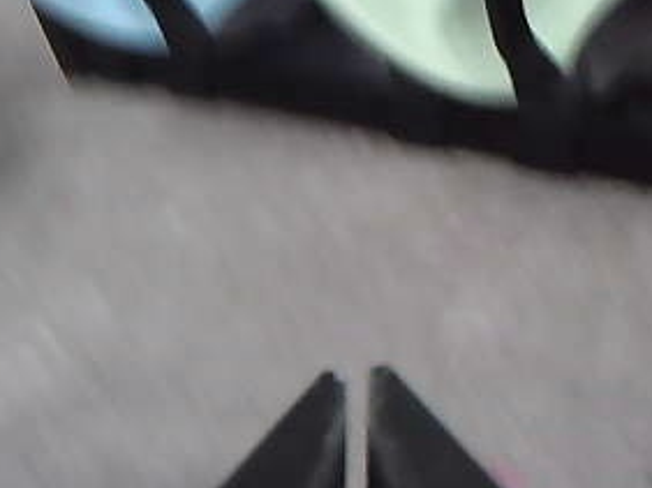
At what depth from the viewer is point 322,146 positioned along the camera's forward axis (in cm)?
39.3

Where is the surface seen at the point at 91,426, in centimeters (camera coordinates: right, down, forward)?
(-6.7, 5.2, 30.8)

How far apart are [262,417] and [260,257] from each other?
7.0 cm

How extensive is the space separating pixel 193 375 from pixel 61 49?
0.721 feet

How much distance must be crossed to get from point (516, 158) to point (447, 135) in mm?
28

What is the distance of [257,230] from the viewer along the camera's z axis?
36.2 centimetres

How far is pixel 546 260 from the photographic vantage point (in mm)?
316

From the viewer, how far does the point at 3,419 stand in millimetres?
319

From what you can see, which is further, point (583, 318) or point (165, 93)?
point (165, 93)

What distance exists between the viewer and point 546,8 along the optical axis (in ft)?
1.28

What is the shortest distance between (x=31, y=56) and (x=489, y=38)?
25.2cm

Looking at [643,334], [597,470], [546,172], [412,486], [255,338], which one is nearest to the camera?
[412,486]

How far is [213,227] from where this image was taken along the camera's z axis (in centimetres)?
37.0

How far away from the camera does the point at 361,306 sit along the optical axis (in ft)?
1.05

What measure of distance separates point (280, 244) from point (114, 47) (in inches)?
5.93

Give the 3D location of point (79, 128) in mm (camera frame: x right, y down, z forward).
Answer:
(-105, -50, 448)

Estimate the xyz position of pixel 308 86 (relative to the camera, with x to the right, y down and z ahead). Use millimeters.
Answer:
(-7, -60, 398)

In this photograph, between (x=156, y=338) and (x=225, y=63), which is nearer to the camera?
(x=156, y=338)

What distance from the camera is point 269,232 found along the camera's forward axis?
0.36 m

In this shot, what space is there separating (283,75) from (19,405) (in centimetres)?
15.8

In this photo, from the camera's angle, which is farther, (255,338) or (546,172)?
(546,172)

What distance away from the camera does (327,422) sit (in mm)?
100

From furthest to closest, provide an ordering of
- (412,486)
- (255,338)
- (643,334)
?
(255,338) → (643,334) → (412,486)
